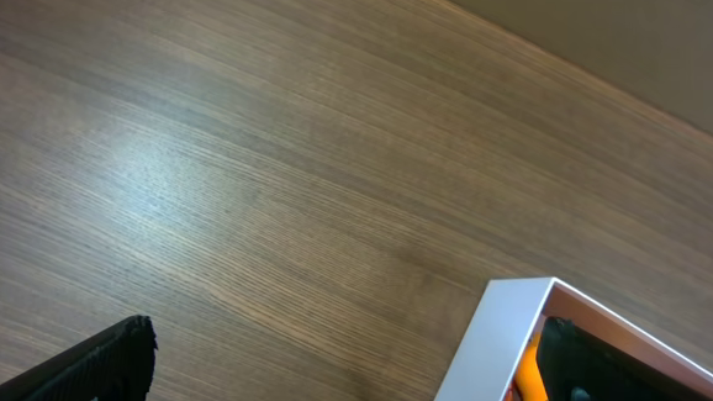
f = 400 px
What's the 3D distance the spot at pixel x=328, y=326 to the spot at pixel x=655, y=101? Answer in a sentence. A string stretched from the spot at pixel x=328, y=326 to the spot at pixel x=655, y=101 would measure 43.1 centimeters.
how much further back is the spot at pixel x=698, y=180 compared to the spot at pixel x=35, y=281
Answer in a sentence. The additional distance from the camera to the spot at pixel x=698, y=180, beyond the spot at pixel x=35, y=281, is 13.1 centimeters.
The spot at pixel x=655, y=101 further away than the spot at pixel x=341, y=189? yes
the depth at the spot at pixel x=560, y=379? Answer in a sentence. The estimated depth of the spot at pixel x=560, y=379 from the camera is 8.8 centimeters.
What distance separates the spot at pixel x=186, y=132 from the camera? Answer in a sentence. The distance between the lens and the spot at pixel x=186, y=132 is 35.6 centimeters.
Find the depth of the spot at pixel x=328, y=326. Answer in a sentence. The distance from the camera to the spot at pixel x=328, y=326 comes out to 33.8 centimeters.
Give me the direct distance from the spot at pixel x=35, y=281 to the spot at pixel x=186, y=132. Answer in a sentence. The real-world distance between the spot at pixel x=35, y=281 and the spot at pixel x=186, y=132 is approximately 16.7 centimeters.
